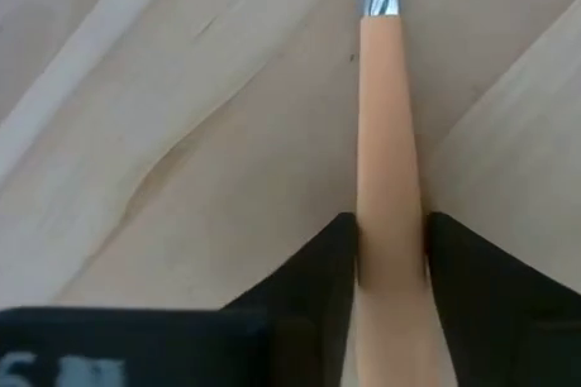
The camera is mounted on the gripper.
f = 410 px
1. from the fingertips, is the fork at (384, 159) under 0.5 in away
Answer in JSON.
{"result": false}
